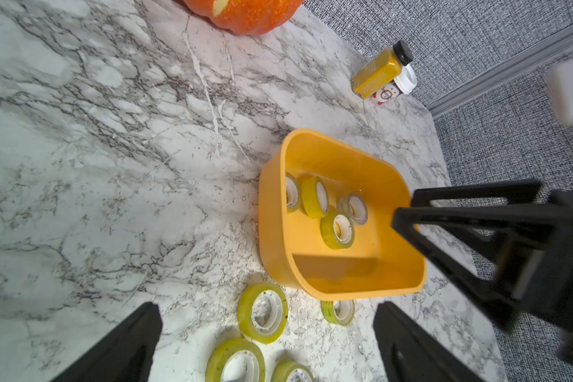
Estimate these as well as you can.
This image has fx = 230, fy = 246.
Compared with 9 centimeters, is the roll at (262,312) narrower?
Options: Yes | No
Yes
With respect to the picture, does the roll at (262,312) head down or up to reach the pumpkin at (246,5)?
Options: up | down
up
